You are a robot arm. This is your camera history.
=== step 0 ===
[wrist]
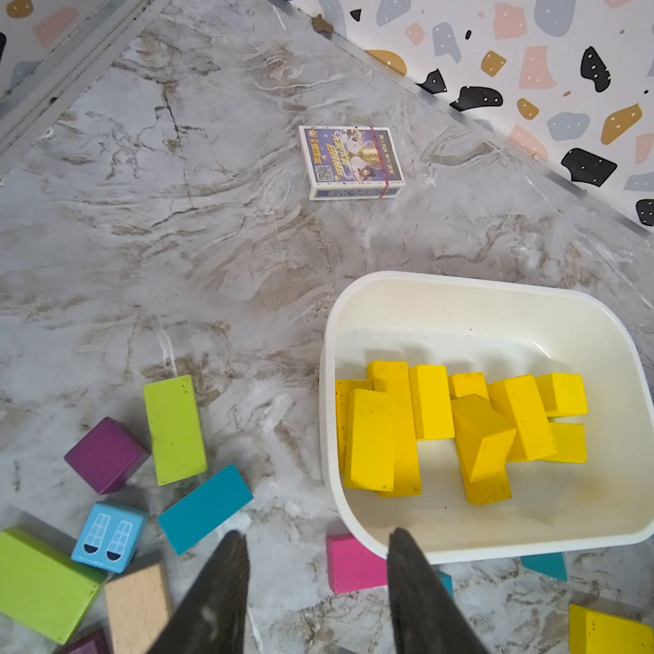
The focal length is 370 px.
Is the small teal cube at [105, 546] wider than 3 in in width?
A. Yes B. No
B. No
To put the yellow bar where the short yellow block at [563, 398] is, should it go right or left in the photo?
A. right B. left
A. right
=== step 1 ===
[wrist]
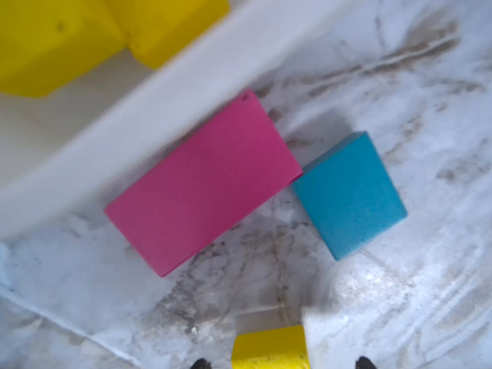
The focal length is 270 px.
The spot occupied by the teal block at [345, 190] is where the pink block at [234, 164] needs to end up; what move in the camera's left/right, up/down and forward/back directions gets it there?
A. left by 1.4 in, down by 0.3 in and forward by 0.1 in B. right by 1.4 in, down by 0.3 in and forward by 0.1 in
B. right by 1.4 in, down by 0.3 in and forward by 0.1 in
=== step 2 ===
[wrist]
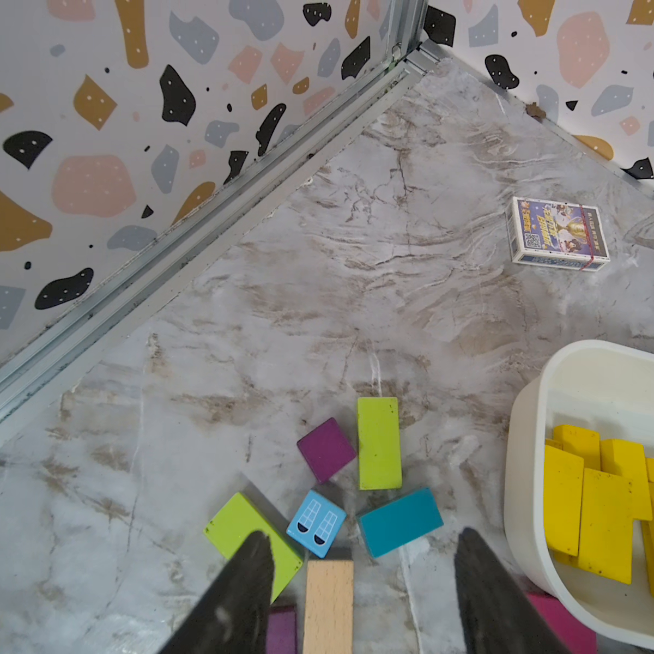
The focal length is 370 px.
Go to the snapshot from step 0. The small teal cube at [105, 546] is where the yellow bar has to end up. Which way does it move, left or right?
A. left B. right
A. left
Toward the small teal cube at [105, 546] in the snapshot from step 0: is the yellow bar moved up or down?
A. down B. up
A. down
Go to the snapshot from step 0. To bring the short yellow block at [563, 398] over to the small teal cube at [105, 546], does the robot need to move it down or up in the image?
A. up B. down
B. down
